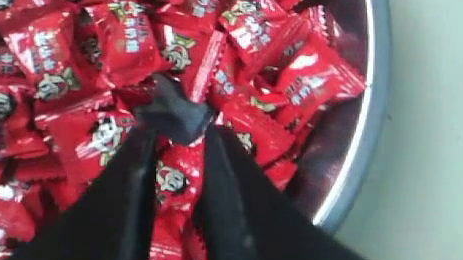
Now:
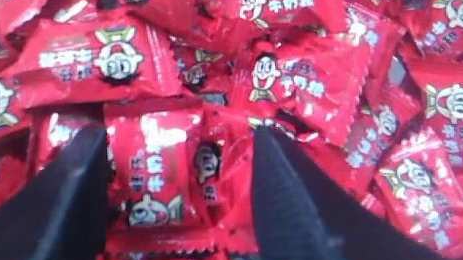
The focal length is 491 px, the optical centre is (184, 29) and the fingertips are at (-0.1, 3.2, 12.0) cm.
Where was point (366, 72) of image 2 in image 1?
out of view
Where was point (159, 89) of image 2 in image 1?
[34, 3]
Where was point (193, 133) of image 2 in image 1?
[67, 23]
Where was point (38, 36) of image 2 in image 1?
out of view
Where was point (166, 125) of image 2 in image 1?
[45, 24]
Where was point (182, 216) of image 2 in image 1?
[78, 81]
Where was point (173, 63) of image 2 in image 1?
out of view
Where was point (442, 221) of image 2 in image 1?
[263, 28]
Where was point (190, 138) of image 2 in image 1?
[65, 27]
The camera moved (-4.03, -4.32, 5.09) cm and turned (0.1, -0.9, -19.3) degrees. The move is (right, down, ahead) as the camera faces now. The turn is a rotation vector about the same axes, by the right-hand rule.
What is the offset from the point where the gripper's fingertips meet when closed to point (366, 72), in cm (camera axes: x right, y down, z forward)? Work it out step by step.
Match in image 1: out of view, so can't triangulate
Depth by eye ≈ 14.8 cm
Right of the camera = (x − centre x) × depth ÷ focal length = (366 − 184) × 14.8 ÷ 491 = 5.5 cm
Down from the camera = (y − centre y) × depth ÷ focal length = (72 − 29) × 14.8 ÷ 491 = 1.3 cm
From the fingertips = (right, down, depth) − fingertips = (5.5, 1.3, 14.8) − (-0.1, 3.2, 12.0) = (5.6, -1.9, 2.8) cm
Between the fingers? no
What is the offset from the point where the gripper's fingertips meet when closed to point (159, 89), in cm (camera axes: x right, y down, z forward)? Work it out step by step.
Match in image 1: (34, 3)
Lens distortion: small
Corrected for the turn = (34, 3) rotated by (-0.1, 0.9, 19.3) degrees = (59, -43)
Shift in y = -43 − 89 = -132 px
Pixels from centre = -43 − 29 = -72 px
Depth = (focal length × move down − pixels from centre × move ahead) ÷ shift = (491 × (-4.32) − (-72) × 5.09) ÷ (-132) = (-2121.12 − (-366.48)) ÷ (-132) = -1754.64 ÷ (-132) = 13.3 cm
Right of the camera = (x − centre x) × depth ÷ focal length = (159 − 184) × 13.3 ÷ 491 = -0.7 cm
Down from the camera = (y − centre y) × depth ÷ focal length = (89 − 29) × 13.3 ÷ 491 = 1.6 cm
From the fingertips = (right, down, depth) − fingertips = (-0.7, 1.6, 13.3) − (-0.1, 3.2, 12.0) = (-0.6, -1.6, 1.3) cm
Between the fingers? no
